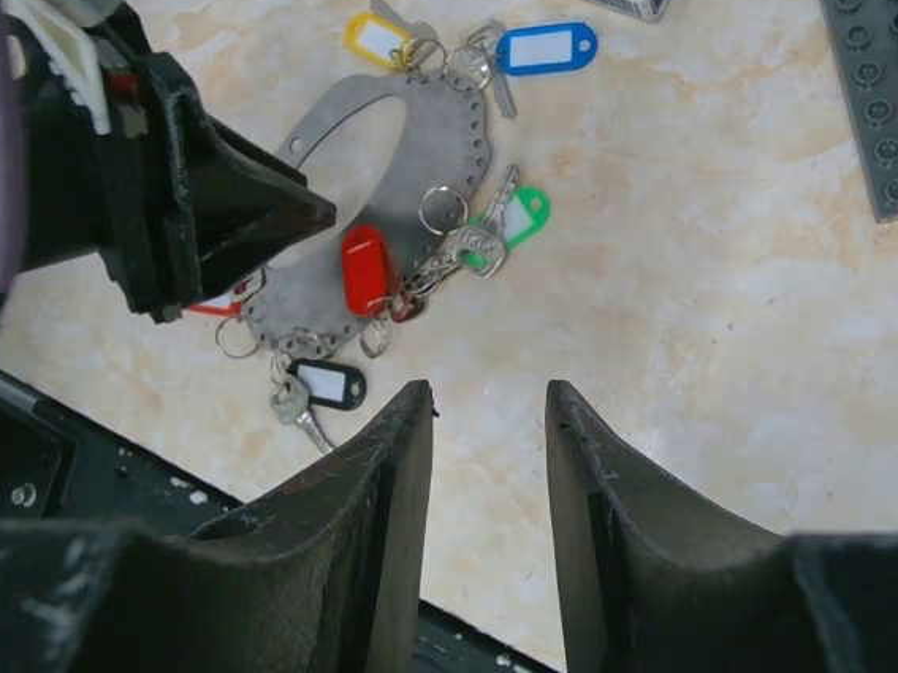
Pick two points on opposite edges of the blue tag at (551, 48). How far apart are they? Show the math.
Physical size ≈ 4.8 cm
Edges: (497, 54), (597, 44)
Size in pixels = √((597 − 497)² + (54 − 44)²) = 100 px
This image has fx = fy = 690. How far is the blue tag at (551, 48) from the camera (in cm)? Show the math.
Distance from the camera = focal length × physical size ÷ size in pixels = 690 × 4.8 ÷ 100 = 33.1 cm
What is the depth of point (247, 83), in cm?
39.2
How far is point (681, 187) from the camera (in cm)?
29.0
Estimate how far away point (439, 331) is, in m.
0.323
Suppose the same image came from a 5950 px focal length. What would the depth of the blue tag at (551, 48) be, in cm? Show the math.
Distance from the camera = focal length × physical size ÷ size in pixels = 5950 × 4.8 ÷ 100 = 285.6 cm
